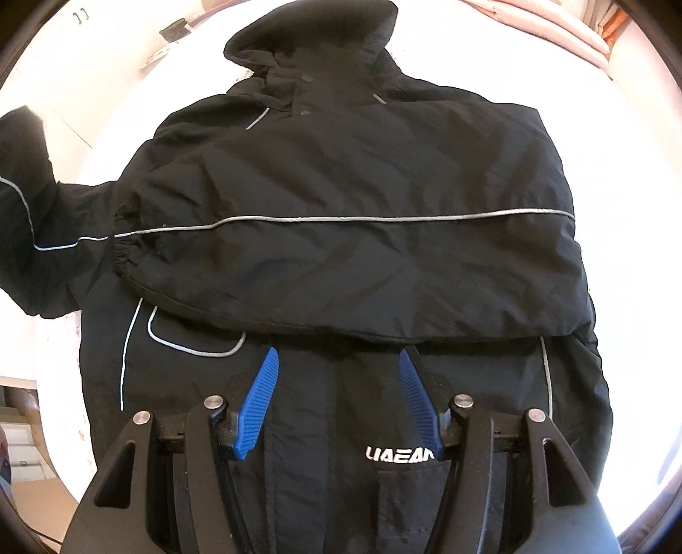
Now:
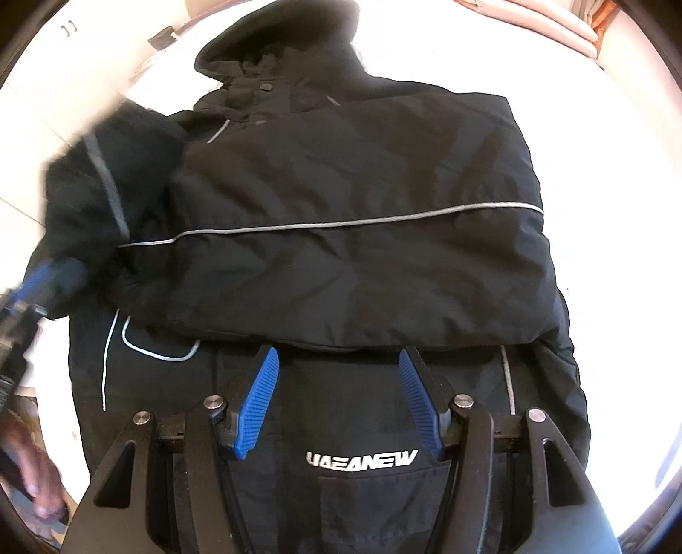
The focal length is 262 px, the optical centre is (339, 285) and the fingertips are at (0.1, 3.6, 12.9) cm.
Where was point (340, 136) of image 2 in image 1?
[394, 134]
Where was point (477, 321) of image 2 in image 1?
[529, 315]
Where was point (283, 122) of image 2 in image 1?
[334, 115]
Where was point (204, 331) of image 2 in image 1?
[251, 323]
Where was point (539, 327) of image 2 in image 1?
[576, 321]
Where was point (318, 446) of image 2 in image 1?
[379, 441]
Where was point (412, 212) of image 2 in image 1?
[467, 212]
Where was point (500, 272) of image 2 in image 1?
[545, 271]
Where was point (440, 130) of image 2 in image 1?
[487, 137]
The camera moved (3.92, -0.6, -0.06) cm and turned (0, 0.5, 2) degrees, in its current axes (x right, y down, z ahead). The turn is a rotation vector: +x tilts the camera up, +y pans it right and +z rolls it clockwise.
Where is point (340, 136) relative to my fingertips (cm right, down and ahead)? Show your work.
Same point in image 1: (394, 134)
Lens distortion: too large to triangulate
Depth ≈ 19.6 cm
Right of the camera ≈ 0.1 cm
Down from the camera ≈ -12.6 cm
From the fingertips = (right, down, depth) − fingertips = (0.1, -12.6, 19.6) − (0.1, 3.6, 12.9) = (0.0, -16.2, 6.7) cm
If I closed now, would that point be between the fingertips? no
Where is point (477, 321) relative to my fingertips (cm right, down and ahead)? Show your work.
Same point in image 1: (529, 315)
Lens distortion: too large to triangulate
Depth ≈ 13.1 cm
Right of the camera ≈ 7.8 cm
Down from the camera ≈ 2.0 cm
From the fingertips = (right, down, depth) − fingertips = (7.8, 2.0, 13.1) − (0.1, 3.6, 12.9) = (7.7, -1.6, 0.2) cm
If I closed now, would that point be between the fingertips? no
